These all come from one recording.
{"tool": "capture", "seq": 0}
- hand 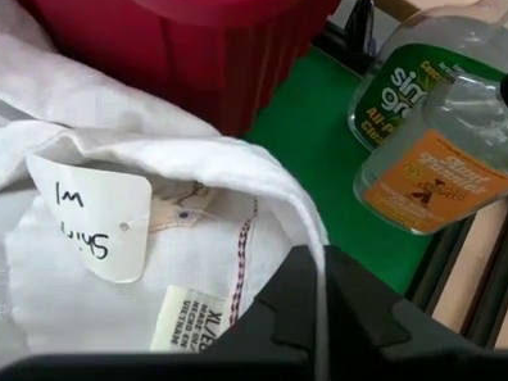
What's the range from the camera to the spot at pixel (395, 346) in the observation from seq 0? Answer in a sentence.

From where the picture was taken, the spot at pixel (395, 346) in the observation from seq 0 is about 5.6 cm away.

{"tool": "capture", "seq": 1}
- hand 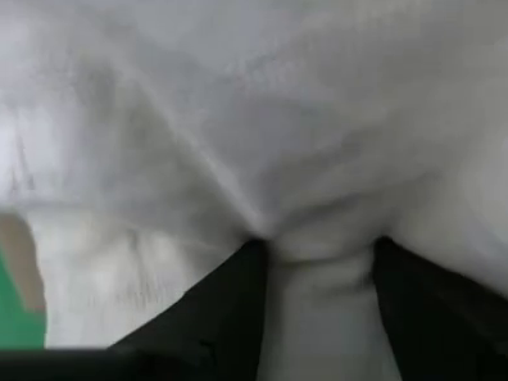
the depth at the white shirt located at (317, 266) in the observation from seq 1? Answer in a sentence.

Seen from the camera, the white shirt located at (317, 266) in the observation from seq 1 lies at a depth of 10.7 cm.

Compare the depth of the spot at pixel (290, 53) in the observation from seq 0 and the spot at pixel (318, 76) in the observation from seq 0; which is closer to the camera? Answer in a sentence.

Between the spot at pixel (318, 76) in the observation from seq 0 and the spot at pixel (290, 53) in the observation from seq 0, the nearer to the camera turns out to be the spot at pixel (290, 53) in the observation from seq 0.

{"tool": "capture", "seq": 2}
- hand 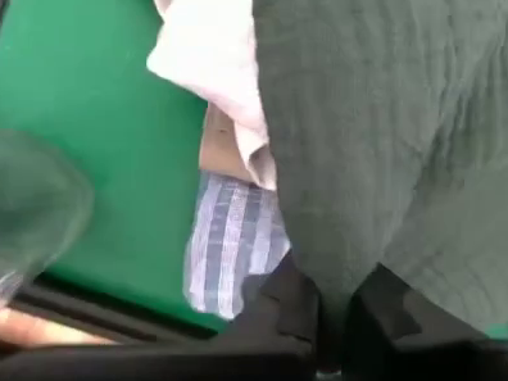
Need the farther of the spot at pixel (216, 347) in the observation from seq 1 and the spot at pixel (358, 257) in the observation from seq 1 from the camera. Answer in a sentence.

Depth comparison of the spot at pixel (216, 347) in the observation from seq 1 and the spot at pixel (358, 257) in the observation from seq 1: the farther is the spot at pixel (358, 257) in the observation from seq 1.

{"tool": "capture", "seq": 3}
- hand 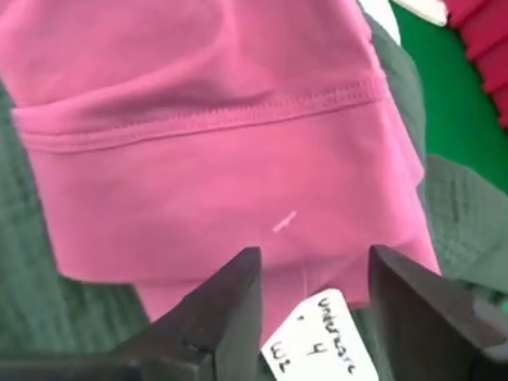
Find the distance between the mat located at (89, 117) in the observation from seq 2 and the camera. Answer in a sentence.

The distance between the lens and the mat located at (89, 117) in the observation from seq 2 is 24.9 cm.

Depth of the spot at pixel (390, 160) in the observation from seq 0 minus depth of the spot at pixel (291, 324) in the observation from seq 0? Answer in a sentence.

With the spot at pixel (291, 324) in the observation from seq 0 set to zero depth, the spot at pixel (390, 160) in the observation from seq 0 sits at 23.8 cm.

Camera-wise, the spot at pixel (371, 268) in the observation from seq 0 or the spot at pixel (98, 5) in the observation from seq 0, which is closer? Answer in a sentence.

Checking the spot at pixel (371, 268) in the observation from seq 0 against the spot at pixel (98, 5) in the observation from seq 0, the one with less depth is the spot at pixel (98, 5) in the observation from seq 0.

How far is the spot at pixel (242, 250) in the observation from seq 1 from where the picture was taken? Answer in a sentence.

The camera sees the spot at pixel (242, 250) in the observation from seq 1 at a depth of 9.8 cm.

